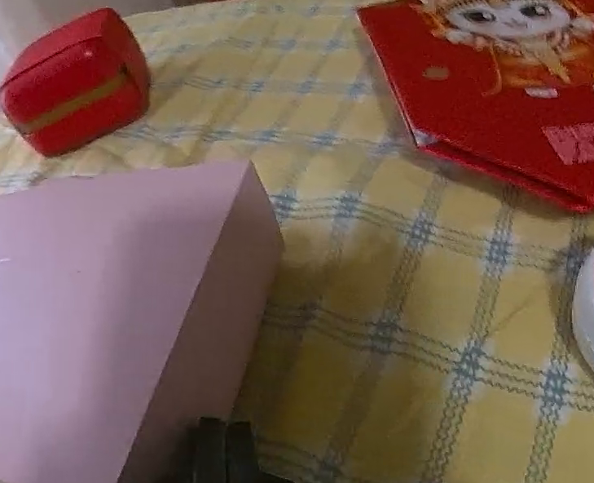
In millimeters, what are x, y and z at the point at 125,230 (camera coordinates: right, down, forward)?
(-50, -4, 142)

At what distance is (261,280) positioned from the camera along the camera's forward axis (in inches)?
6.09

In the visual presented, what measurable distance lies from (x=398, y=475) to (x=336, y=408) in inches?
1.11

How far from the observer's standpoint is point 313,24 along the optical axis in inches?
12.36

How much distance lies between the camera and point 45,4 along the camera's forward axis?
439 mm

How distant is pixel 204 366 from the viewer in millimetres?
123

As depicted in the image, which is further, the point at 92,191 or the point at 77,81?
the point at 77,81

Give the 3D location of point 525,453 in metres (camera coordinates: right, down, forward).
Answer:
(0.067, 0.057, 0.122)

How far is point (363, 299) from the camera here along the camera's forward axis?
0.167 m

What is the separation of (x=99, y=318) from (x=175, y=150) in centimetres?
14.7

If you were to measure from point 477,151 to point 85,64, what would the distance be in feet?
0.677

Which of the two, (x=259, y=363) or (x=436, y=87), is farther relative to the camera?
(x=436, y=87)

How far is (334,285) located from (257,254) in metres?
0.034

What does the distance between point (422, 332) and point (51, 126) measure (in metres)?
0.239

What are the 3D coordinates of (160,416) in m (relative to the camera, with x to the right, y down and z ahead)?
(-0.030, 0.040, 0.106)

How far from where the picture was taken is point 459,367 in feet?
0.472

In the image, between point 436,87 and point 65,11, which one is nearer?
point 436,87

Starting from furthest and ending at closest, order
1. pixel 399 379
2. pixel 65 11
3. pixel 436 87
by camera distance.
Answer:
1. pixel 65 11
2. pixel 436 87
3. pixel 399 379

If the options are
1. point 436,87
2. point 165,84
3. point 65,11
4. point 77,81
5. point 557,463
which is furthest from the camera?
point 65,11

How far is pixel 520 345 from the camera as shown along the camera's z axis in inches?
5.67

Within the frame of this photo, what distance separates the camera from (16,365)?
0.387ft

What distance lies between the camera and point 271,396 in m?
0.150

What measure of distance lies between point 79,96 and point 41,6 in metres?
0.278
